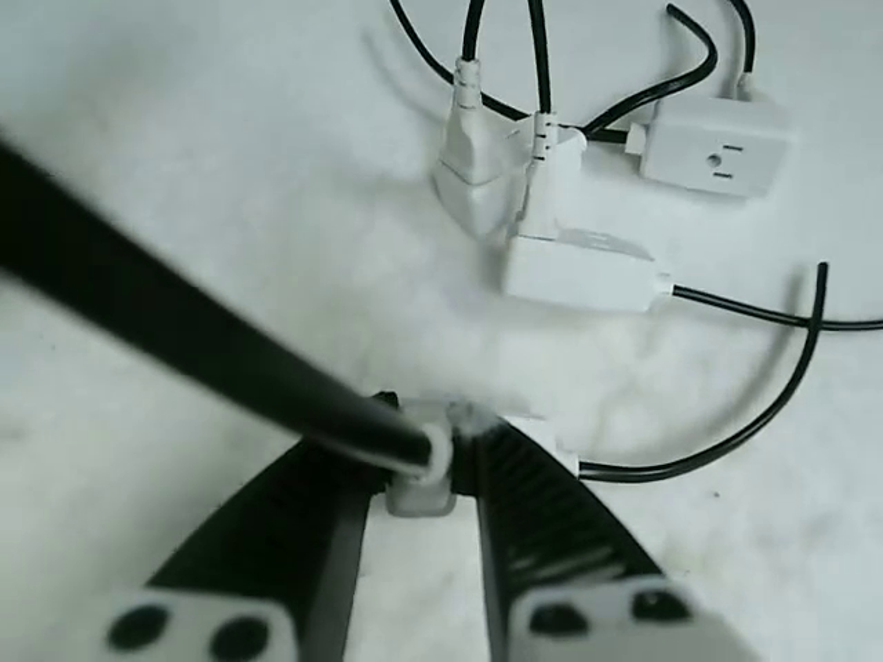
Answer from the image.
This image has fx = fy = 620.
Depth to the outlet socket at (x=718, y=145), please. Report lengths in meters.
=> 0.226 m
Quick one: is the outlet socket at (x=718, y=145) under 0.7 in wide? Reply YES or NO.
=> NO
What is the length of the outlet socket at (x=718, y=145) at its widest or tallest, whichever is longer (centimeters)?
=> 4.8 cm
